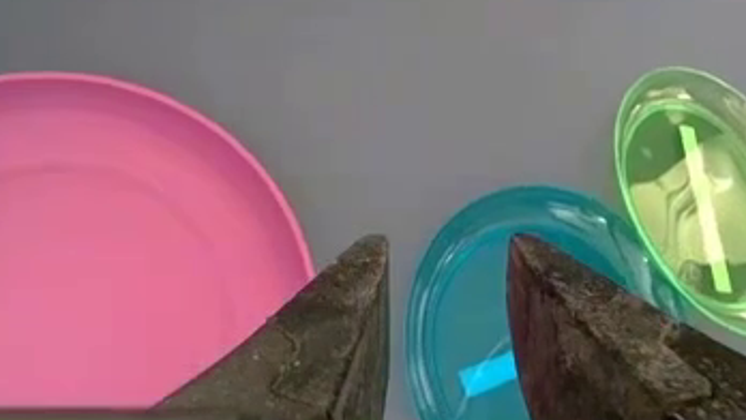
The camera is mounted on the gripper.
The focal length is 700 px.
What's the left-right separation from the fingertips to the blue plate @ (459, 361)? Roughly is fine.
right by 2 centimetres

How long is a straight line from the fingertips to the pink plate @ (26, 247)? Roughly is fine.
21 centimetres

i need the depth for the blue plate @ (459, 361)
Roughly is fine.
30 centimetres

